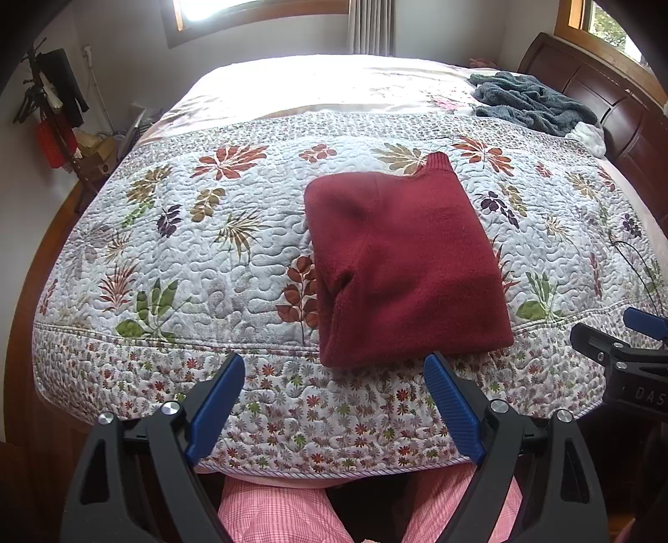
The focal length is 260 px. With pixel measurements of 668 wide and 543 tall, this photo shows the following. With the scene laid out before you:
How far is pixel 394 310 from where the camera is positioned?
0.271 metres

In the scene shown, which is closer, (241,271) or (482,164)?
(241,271)

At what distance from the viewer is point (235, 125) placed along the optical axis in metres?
0.608

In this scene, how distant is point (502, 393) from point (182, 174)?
0.693 meters

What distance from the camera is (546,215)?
0.385m

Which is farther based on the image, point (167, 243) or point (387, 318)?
point (167, 243)

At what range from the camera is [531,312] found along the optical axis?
28.9 cm

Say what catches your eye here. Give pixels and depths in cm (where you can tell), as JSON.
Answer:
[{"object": "floral quilt", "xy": [209, 251], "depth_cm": 34.9}, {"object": "grey blanket", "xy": [530, 102]}]

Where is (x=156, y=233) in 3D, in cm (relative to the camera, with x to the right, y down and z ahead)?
(-31.2, -9.0, 36.5)

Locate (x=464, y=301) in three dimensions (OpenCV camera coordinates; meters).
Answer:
(0.151, 0.020, 0.269)

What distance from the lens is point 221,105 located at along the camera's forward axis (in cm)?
71.4

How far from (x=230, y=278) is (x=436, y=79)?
1195 millimetres

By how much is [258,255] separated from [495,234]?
0.375 metres

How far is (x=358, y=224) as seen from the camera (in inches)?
12.40

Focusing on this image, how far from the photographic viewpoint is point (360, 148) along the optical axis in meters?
0.495

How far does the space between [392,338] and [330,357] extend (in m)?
0.068

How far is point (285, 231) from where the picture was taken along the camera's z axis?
0.366m

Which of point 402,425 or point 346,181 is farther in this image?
point 346,181
